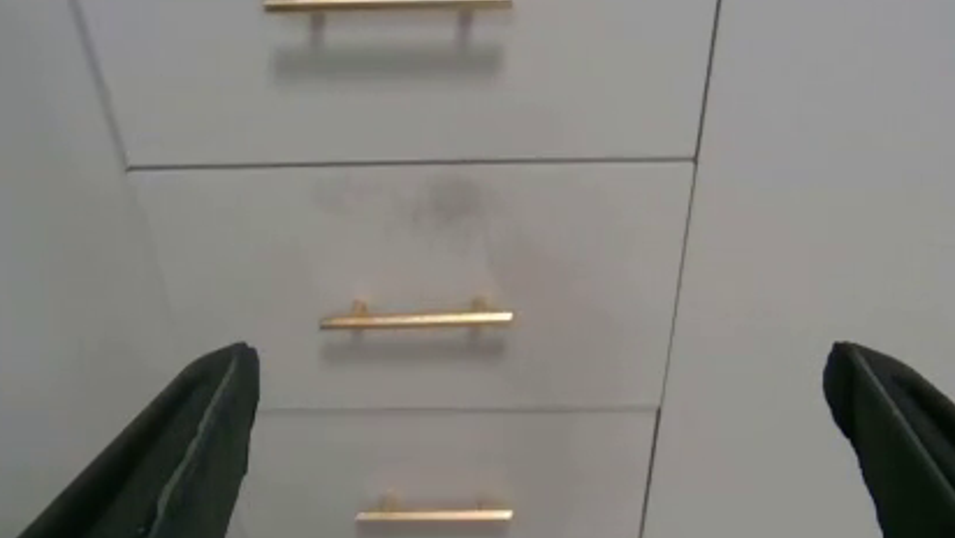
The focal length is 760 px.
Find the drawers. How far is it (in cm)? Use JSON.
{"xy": [413, 267], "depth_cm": 60.2}
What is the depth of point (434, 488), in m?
0.761
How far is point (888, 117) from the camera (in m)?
0.532
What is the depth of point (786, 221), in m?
0.582
